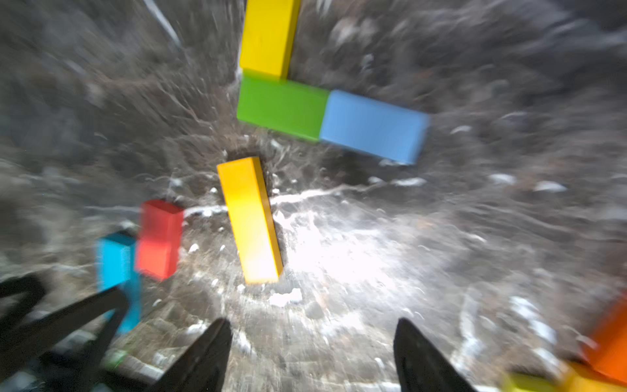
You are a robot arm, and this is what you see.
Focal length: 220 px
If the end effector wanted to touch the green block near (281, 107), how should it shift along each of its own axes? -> The hand-frame displacement from the fingertips to the green block near (281, 107) is 2.1 cm left, 7.4 cm up and 9.5 cm forward.
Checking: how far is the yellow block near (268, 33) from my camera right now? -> Roughly 14.1 cm from the viewpoint.
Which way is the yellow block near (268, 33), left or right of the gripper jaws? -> Pretty sure it's left.
